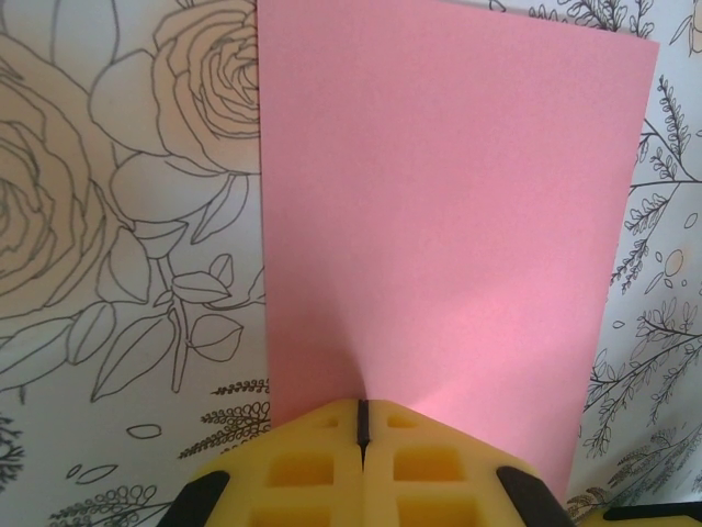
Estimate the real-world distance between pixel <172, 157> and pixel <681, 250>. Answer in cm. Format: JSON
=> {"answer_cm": 14.9}
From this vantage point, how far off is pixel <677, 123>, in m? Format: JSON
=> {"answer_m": 0.116}
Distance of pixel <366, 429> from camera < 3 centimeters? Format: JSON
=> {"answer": false}
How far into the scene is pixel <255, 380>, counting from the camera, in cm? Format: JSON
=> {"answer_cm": 8.2}
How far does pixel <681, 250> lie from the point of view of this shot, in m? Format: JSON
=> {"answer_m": 0.134}
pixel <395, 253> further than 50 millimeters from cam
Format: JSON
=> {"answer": true}
